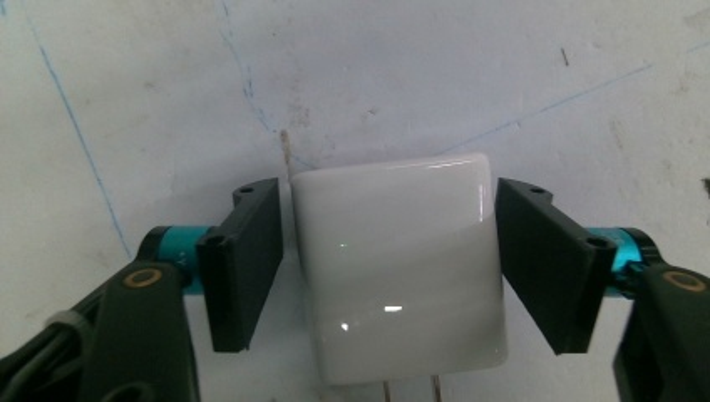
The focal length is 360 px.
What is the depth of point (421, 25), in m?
0.108
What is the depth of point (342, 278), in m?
0.079
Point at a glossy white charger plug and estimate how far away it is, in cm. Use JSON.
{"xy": [397, 238], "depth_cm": 7.8}
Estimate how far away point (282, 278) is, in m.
0.108
